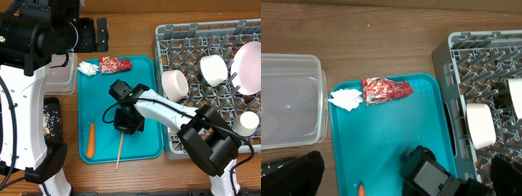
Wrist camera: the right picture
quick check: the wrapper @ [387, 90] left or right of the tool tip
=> From what I can see, left.
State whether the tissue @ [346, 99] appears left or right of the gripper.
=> Left, judging by the image.
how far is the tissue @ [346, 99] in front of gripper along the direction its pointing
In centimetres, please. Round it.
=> Estimated 33 centimetres.
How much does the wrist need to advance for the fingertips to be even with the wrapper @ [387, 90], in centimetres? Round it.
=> Still 37 centimetres.
